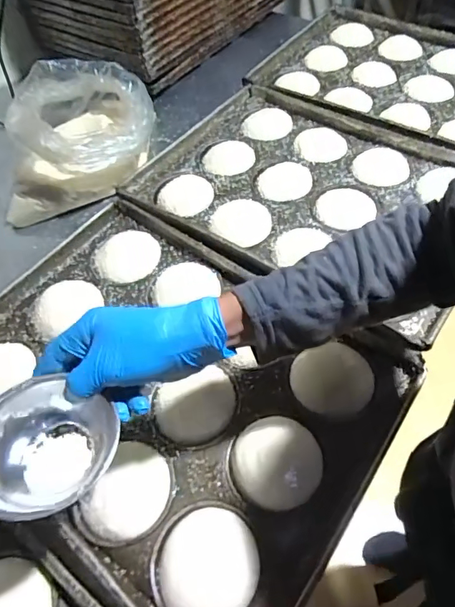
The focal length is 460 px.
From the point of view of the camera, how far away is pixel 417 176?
718 millimetres

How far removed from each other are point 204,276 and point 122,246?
0.14 meters

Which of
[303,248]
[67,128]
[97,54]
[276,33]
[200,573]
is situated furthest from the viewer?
[276,33]

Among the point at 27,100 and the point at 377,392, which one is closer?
the point at 377,392

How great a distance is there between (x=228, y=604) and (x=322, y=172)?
1.994ft

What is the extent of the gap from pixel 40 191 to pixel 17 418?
47.3 centimetres

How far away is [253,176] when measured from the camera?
2.485 ft

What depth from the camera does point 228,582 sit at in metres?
0.43

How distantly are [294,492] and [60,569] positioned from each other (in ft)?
0.76

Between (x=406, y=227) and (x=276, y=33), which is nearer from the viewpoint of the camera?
(x=406, y=227)

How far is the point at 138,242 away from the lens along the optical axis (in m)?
0.69

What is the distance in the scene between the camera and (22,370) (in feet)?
1.95

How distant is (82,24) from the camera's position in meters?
0.92

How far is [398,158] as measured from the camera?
2.429 ft

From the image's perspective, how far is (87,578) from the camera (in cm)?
43.8

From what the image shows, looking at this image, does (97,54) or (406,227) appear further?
(97,54)

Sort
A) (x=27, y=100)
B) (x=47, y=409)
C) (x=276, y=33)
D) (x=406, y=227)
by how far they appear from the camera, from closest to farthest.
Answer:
(x=406, y=227) → (x=47, y=409) → (x=27, y=100) → (x=276, y=33)

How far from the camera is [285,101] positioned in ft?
2.78

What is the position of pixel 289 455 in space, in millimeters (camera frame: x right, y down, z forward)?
(67, 160, 487)

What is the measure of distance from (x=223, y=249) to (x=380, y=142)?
35.7 centimetres

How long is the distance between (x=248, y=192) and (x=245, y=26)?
2.000 feet

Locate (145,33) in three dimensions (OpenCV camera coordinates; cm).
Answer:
(-15.6, -51.8, 85.9)

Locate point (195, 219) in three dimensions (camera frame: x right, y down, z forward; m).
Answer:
(-0.048, -0.133, 0.712)
